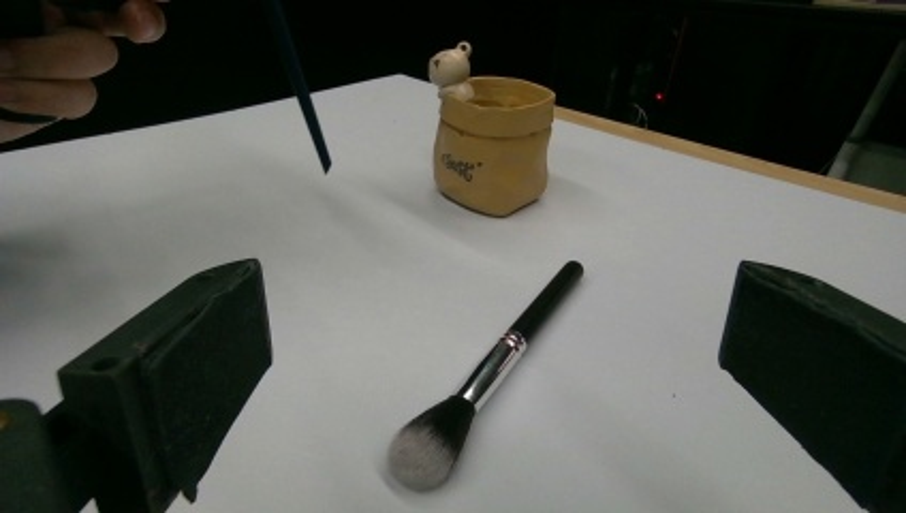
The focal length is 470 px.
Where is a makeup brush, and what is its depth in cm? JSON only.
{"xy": [428, 441], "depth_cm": 16.0}
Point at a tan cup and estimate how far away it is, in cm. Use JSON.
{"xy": [492, 140], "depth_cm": 29.5}
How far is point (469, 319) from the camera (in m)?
0.238
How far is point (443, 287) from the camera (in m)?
0.259
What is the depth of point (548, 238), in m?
0.302
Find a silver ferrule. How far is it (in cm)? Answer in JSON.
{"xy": [486, 379], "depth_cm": 19.0}
